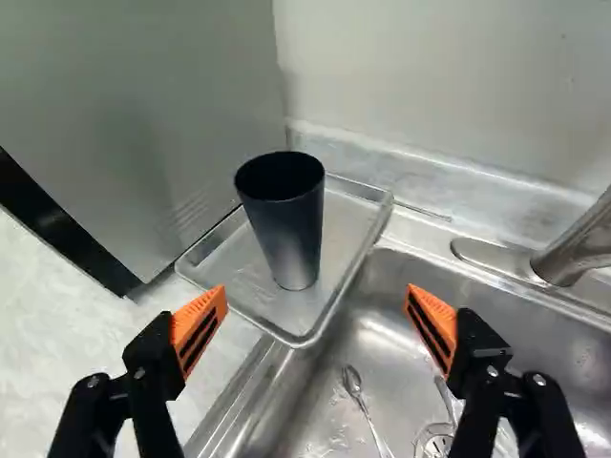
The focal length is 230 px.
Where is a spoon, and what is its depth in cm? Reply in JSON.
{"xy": [353, 383], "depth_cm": 42.3}
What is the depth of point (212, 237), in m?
0.360
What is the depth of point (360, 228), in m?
0.396
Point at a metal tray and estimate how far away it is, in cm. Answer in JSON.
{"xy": [250, 287], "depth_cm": 32.2}
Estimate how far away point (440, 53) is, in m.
0.304
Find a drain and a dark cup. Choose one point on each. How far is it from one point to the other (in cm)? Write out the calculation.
Drain: at (438, 445), depth ≈ 37.4 cm
Dark cup: at (282, 230), depth ≈ 22.1 cm
Difference in the image plane ≈ 42.9 cm
Depth difference = 37.4 - 22.1 = 15.3 cm
Straight-line distance = √(difference in the image plane² + depth difference²) = √(42.9² + 15.3²) = 45.5 cm
